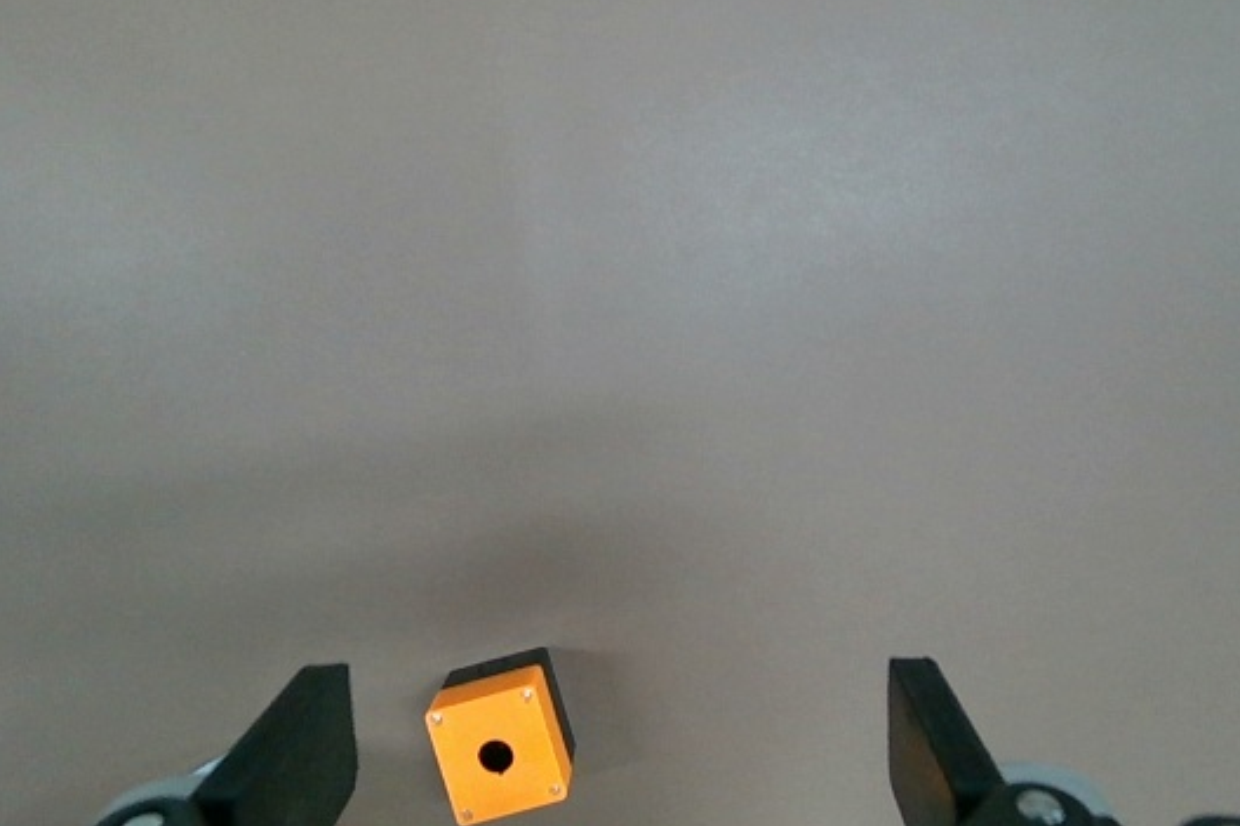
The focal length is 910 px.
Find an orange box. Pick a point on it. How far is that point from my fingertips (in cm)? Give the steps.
Where the fingertips would meet: pixel (621, 674), depth: about 16.4 cm
Orange box: pixel (500, 733), depth: about 56.3 cm
Forward = object depth - fingertip depth = 56.3 - 16.4 = 39.9 cm
Right of the fingertips: about -10.2 cm
Down from the fingertips: about 18.3 cm
Total distance = sqrt(forward^2 + right^2 + down^2) = sqrt(39.9^2 + (-10.2)^2 + 18.3^2) = 45.1 cm
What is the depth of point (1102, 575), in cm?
62.3
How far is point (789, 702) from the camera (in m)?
0.628
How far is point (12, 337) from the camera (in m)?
0.605
